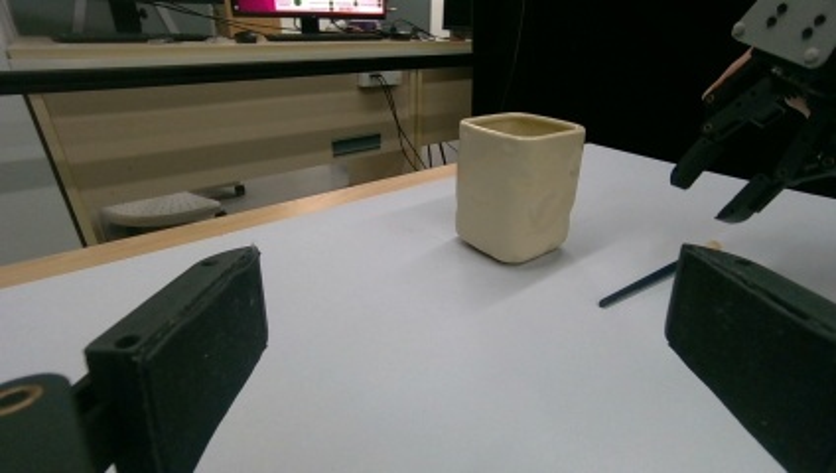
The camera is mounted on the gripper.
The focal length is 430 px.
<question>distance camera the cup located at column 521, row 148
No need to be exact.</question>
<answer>0.30 meters</answer>
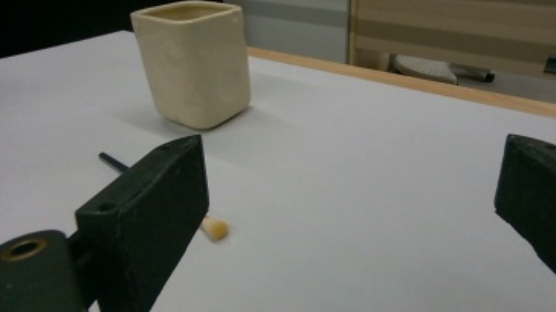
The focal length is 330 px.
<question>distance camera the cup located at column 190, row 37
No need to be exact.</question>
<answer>0.27 meters</answer>
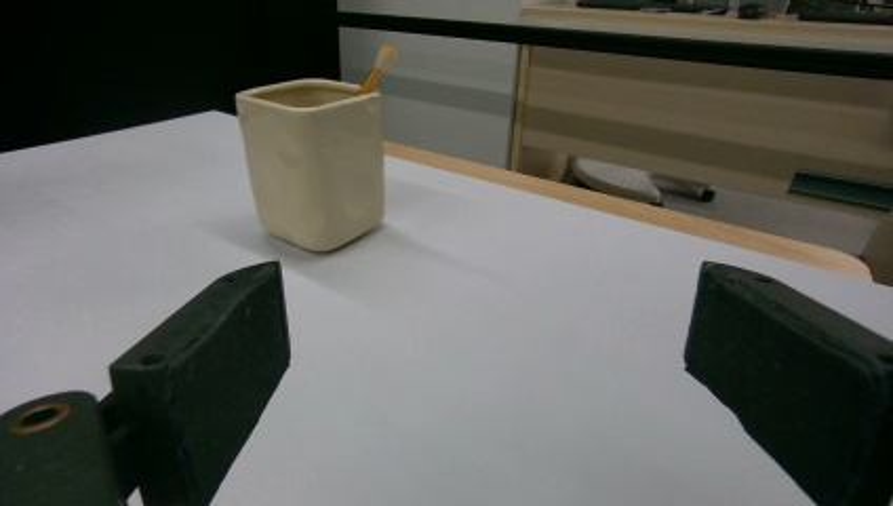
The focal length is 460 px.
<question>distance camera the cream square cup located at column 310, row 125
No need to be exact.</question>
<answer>0.28 meters</answer>
